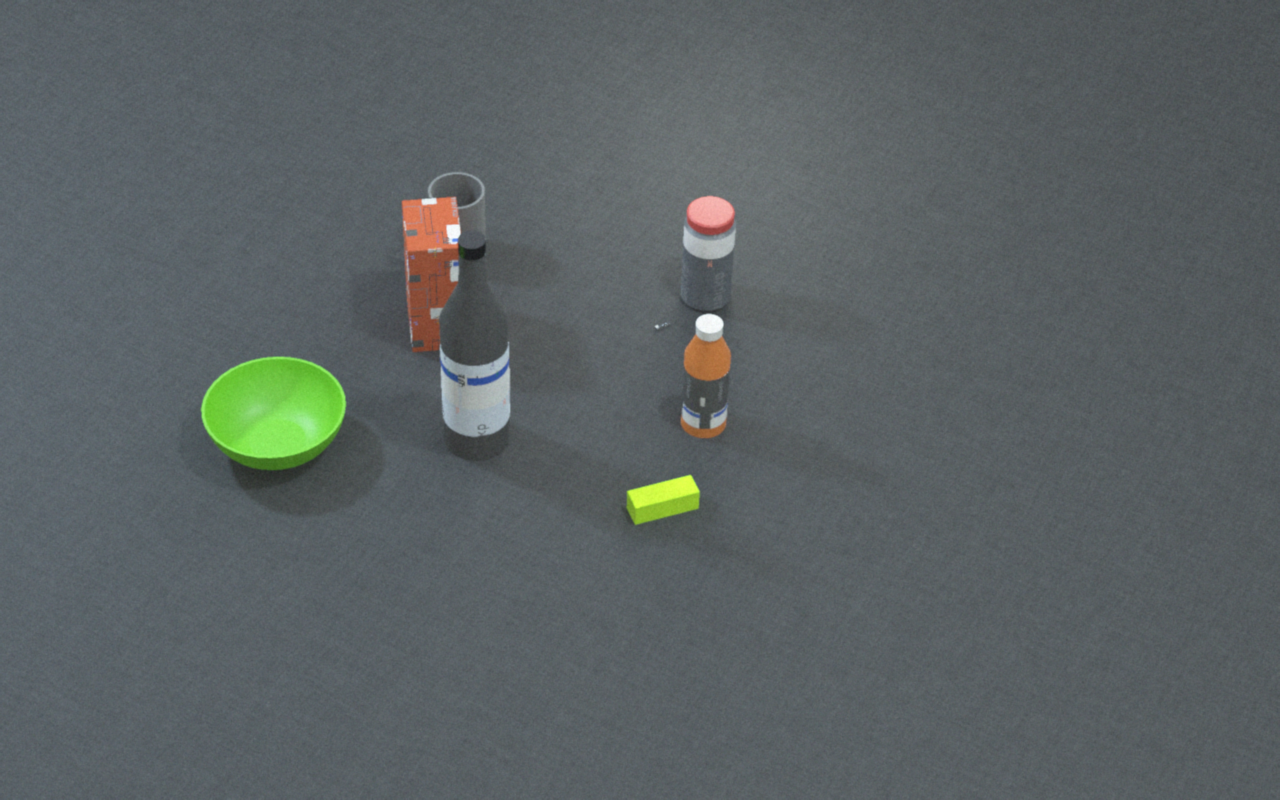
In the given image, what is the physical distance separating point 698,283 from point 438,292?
31.8 cm

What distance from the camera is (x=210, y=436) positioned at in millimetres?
2838

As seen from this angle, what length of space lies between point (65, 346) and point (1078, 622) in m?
1.222

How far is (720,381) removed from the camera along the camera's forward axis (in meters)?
2.871

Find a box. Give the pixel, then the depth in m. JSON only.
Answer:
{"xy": [429, 265], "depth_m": 2.925}

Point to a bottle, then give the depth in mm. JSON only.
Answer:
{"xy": [474, 359], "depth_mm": 2781}

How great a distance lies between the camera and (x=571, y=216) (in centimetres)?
320.1

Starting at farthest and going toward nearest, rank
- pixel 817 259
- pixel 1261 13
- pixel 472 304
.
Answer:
pixel 1261 13 > pixel 817 259 > pixel 472 304

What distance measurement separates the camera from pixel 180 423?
9.592 ft

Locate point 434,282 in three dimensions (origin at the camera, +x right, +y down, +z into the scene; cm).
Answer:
(-23.8, -13.6, 294.4)

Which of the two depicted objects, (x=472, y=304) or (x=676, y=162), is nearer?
(x=472, y=304)

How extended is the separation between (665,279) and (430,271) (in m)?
0.333

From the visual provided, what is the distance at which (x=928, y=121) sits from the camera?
335.6 centimetres

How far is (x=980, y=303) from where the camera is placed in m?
3.105

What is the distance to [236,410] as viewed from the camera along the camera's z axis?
114.80 inches

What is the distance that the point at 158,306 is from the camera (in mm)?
3063

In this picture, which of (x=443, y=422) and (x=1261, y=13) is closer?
(x=443, y=422)

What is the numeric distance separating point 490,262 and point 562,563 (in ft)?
1.651

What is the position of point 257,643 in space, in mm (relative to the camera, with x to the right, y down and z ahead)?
(-406, 258, 2695)
